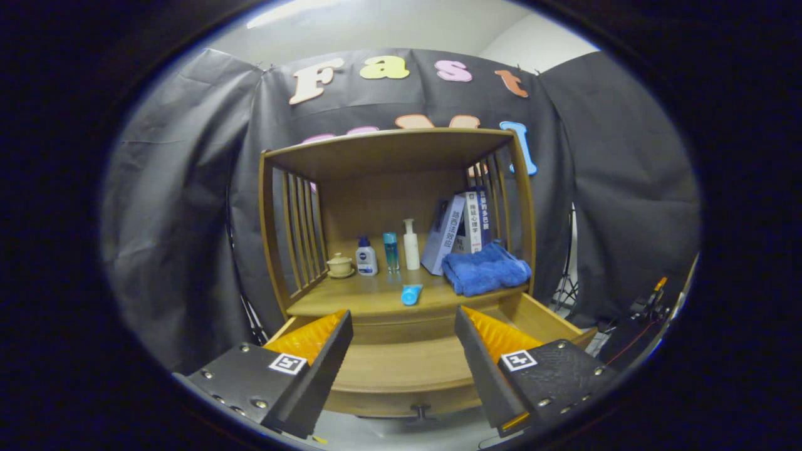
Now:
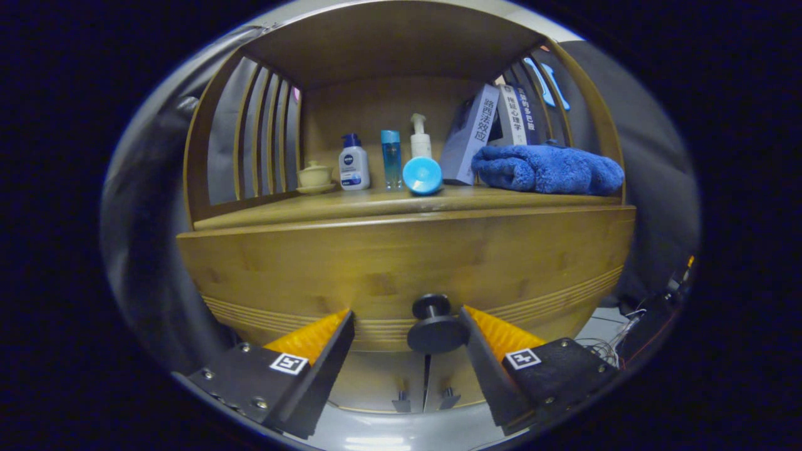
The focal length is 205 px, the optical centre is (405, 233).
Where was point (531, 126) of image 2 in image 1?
[486, 226]
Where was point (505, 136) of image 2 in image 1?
[466, 236]
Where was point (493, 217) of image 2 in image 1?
[437, 315]
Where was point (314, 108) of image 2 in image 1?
[329, 200]
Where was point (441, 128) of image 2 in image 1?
[425, 218]
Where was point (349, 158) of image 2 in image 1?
[363, 255]
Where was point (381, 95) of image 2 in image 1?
[380, 196]
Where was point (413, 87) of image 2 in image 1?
[403, 187]
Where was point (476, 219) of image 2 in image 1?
[430, 317]
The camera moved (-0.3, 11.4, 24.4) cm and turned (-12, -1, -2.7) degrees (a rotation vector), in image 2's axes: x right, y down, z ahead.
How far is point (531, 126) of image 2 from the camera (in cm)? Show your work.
Match in image 1: (486, 226)
Lens distortion: too large to triangulate
Depth by eye ≈ 29.0 cm
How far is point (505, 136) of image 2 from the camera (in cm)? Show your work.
Match in image 1: (466, 236)
Lens distortion: too large to triangulate
Depth by eye ≈ 32.0 cm
